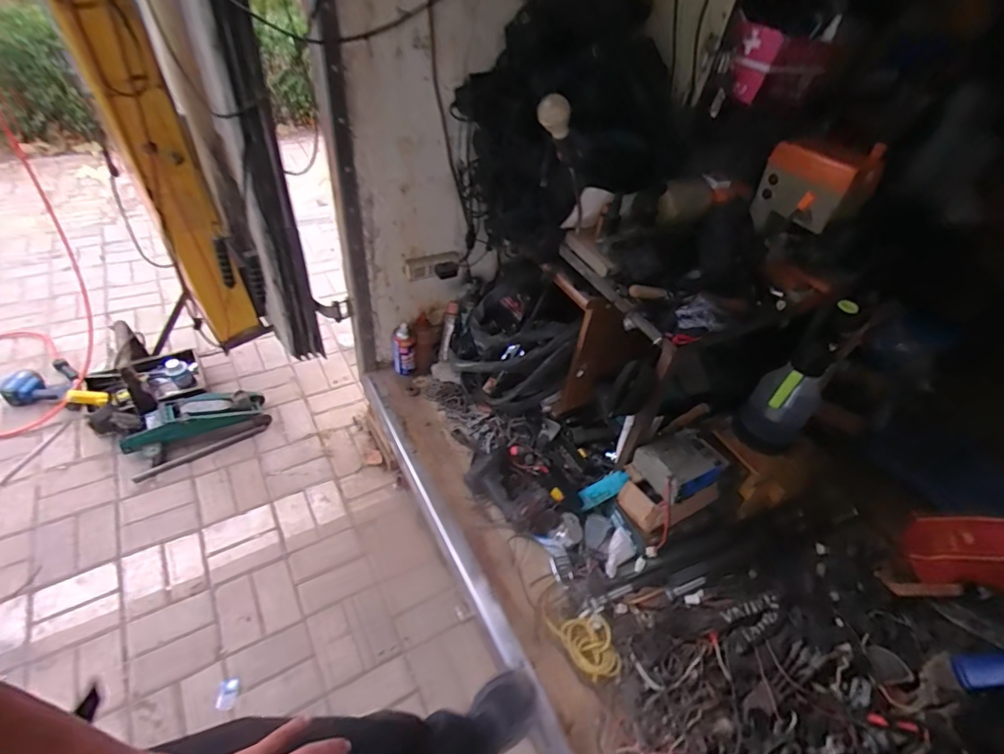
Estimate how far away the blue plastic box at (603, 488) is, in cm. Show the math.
Edge pixels: (581, 504), (629, 475)
True size ≈ 13.5 cm
Size in pixels = √((629 - 581)² + (504 - 475)²) = 56 px
Focal length ≈ 490 px
Distance = focal length · true size / size in pixels = 490 · 13.5 / 56 = 118.1 cm
